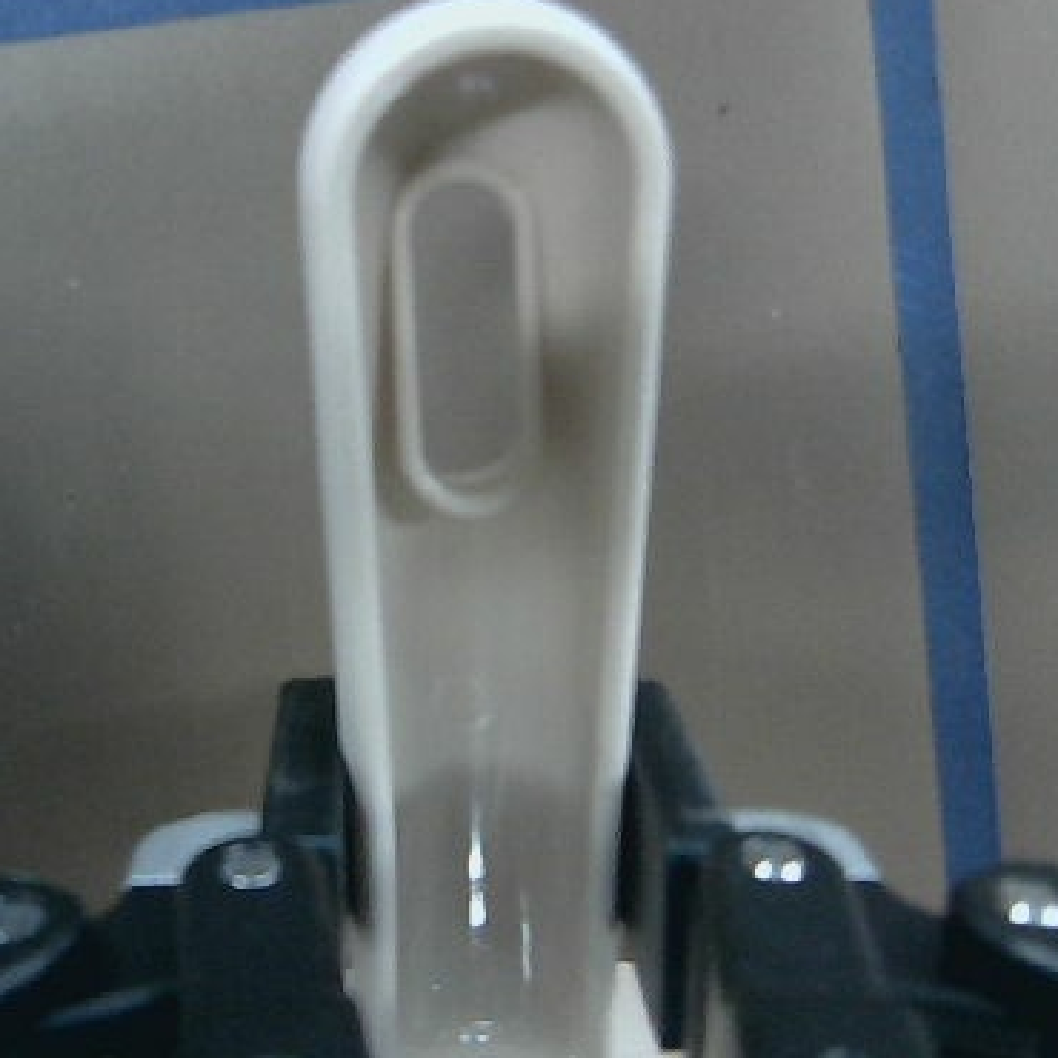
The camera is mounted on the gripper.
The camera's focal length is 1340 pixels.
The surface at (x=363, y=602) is 7.5 centimetres above the table.
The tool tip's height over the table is 5.3 centimetres.
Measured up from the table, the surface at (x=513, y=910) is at 5.8 centimetres.
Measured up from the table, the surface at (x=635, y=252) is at 8.6 centimetres.
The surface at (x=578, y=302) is 8.0 centimetres above the table.
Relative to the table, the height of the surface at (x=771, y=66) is 0.0 centimetres.
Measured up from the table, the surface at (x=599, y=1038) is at 6.0 centimetres.
